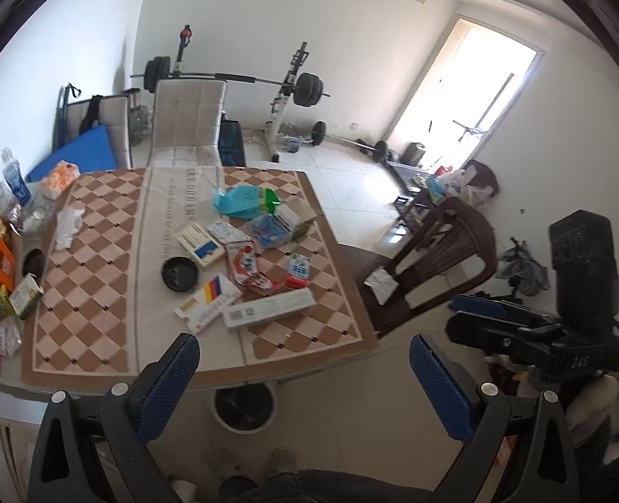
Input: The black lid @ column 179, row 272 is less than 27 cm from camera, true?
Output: No
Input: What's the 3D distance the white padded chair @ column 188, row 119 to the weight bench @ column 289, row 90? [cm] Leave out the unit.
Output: 99.8
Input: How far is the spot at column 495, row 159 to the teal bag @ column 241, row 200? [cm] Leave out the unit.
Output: 209.6
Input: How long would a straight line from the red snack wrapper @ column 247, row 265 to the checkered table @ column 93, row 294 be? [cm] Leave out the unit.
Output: 40.0
